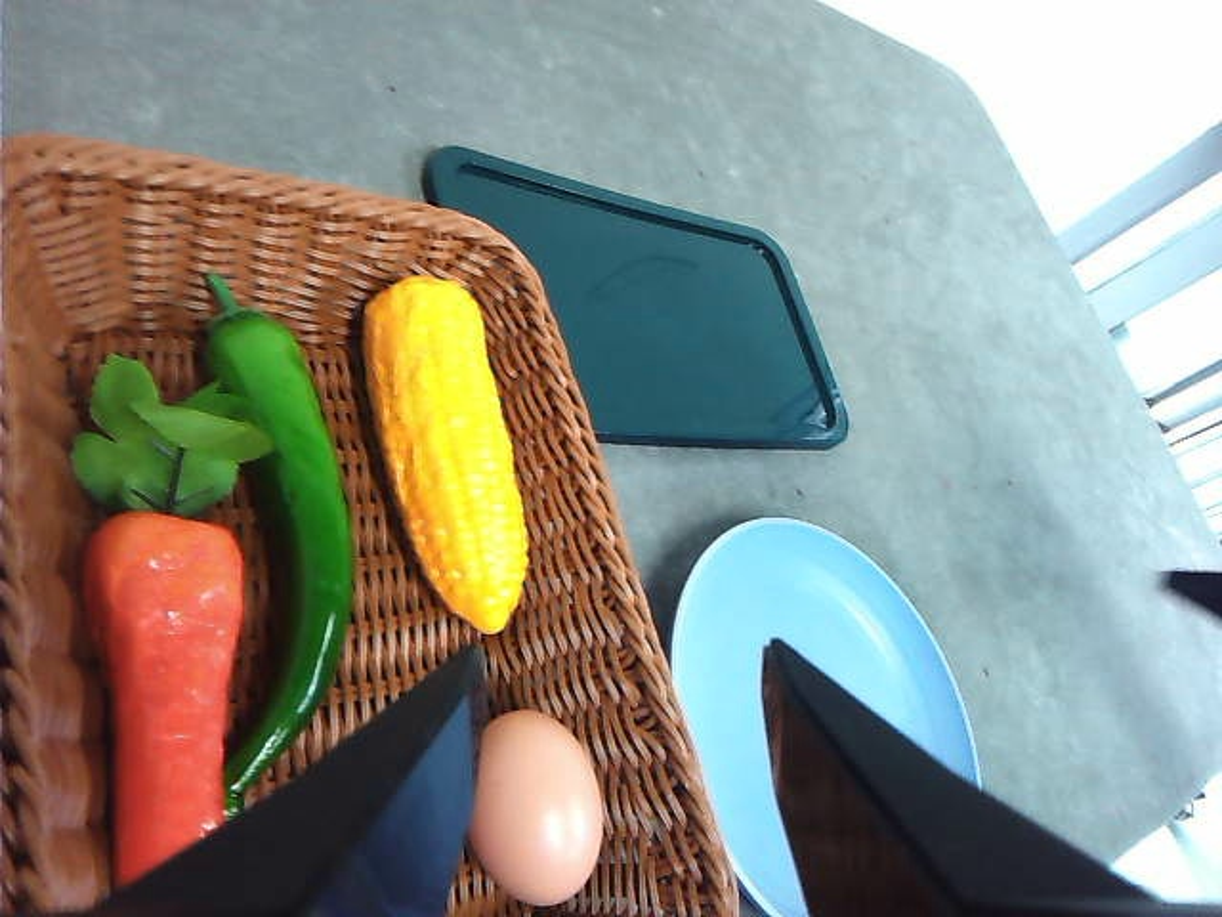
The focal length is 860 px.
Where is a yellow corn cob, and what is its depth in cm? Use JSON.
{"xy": [449, 449], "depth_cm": 30.7}
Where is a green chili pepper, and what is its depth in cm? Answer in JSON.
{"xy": [296, 518], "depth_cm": 27.9}
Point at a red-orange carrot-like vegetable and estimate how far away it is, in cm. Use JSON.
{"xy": [165, 669], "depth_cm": 23.2}
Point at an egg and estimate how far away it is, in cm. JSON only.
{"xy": [537, 809], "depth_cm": 27.2}
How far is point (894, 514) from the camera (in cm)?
56.5
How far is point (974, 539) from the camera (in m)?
0.61
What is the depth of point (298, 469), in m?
0.28
